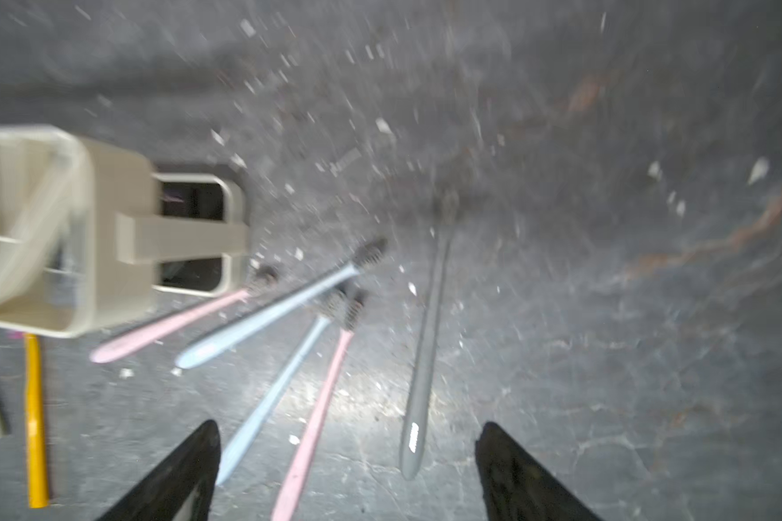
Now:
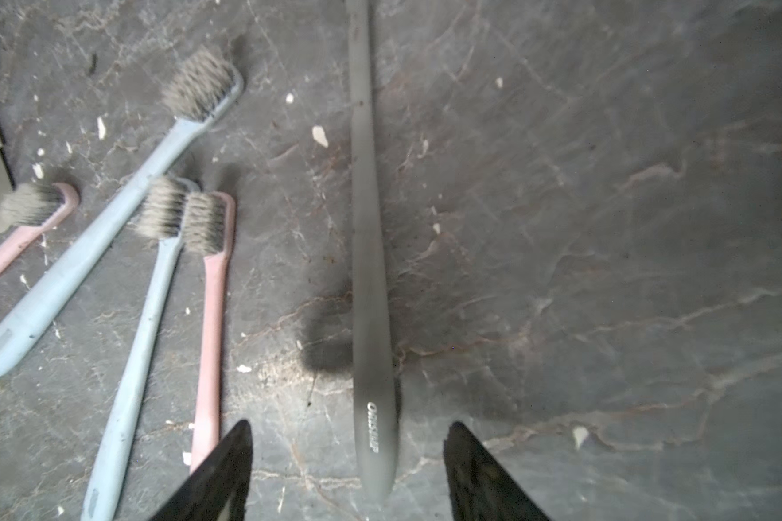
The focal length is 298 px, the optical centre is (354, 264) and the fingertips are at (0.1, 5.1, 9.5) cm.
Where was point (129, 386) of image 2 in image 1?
[275, 390]
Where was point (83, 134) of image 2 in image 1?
[287, 254]
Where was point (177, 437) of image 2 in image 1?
[291, 425]
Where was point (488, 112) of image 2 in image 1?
[492, 300]
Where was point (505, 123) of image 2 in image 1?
[498, 306]
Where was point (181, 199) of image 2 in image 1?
[339, 302]
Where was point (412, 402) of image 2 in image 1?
[433, 428]
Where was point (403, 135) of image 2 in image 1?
[452, 299]
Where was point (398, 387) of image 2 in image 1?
[427, 419]
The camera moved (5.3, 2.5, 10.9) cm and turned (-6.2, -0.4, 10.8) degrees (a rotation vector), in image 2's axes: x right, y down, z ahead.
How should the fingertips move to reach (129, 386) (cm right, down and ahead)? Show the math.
Match in image 1: (275, 390)
Lens distortion: small
Corrected for the turn = (275, 390) rotated by (6.2, 0.4, -10.8) degrees = (301, 365)
Disparity in x = 301 - 129 = 172 px
Pixels from centre = 301 - 354 = -53 px
Depth = (focal length * move right - pixels from centre * move ahead) / disparity = (298 * 5.3 - (-53) * 10.9) / 172 = (1579.4 - (-577.7)) / 172 = 2157.1 / 172 = 12.5 cm
Right of the camera: about -9.4 cm
Down from the camera: about 4.8 cm
From the fingertips = (right, down, depth) - fingertips = (-9.4, 4.8, 12.5) - (0.1, 5.1, 9.5) = (-9.5, -0.3, 3.0) cm
Is that point where the fingertips would close? no
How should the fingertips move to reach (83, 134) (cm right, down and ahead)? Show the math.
Match in image 1: (287, 254)
Lens distortion: small
Corrected for the turn = (287, 254) rotated by (6.2, 0.4, -10.8) degrees = (285, 234)
Disparity in x = 285 - 83 = 202 px
Pixels from centre = 285 - 354 = -69 px
Depth = (focal length * move right - pixels from centre * move ahead) / disparity = (298 * 5.3 - (-69) * 10.9) / 202 = (1579.4 - (-752.1)) / 202 = 2331.5 / 202 = 11.5 cm
Right of the camera: about -10.5 cm
Down from the camera: about -4.7 cm
From the fingertips = (right, down, depth) - fingertips = (-10.5, -4.7, 11.5) - (0.1, 5.1, 9.5) = (-10.6, -9.8, 2.0) cm
Is that point where the fingertips would close? no
